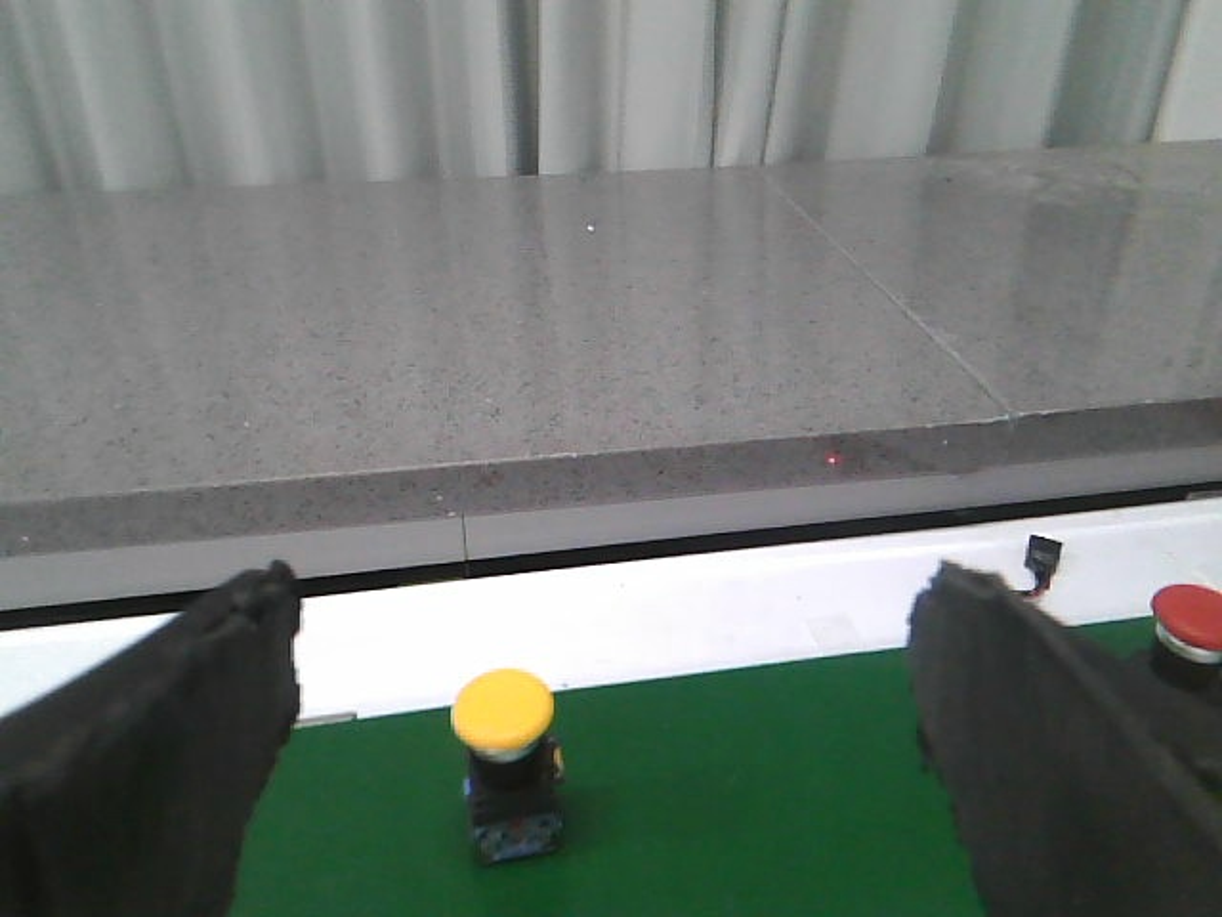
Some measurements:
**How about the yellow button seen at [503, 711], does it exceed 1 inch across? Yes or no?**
yes

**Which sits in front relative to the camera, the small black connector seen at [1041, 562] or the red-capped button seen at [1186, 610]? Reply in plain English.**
The small black connector seen at [1041, 562] and the red-capped button seen at [1186, 610] differ in depth, and the closer of them is the red-capped button.

